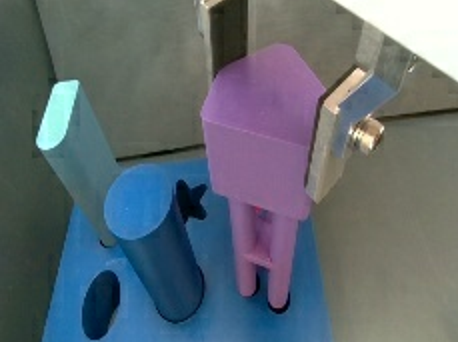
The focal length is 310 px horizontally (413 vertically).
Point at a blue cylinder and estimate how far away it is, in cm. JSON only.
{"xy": [143, 215], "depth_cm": 17.7}
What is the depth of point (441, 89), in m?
0.392
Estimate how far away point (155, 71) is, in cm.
37.9
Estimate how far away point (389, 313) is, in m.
0.294
